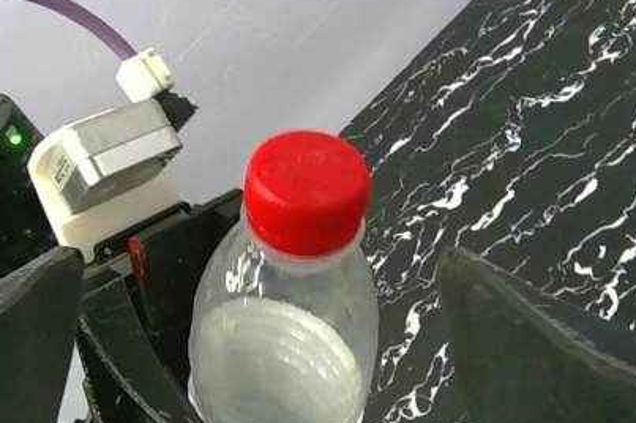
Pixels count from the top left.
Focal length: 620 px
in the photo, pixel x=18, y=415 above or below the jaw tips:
below
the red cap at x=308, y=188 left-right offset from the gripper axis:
1.1 cm right
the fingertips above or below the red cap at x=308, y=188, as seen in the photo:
below
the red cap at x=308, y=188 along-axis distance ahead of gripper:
1.4 cm
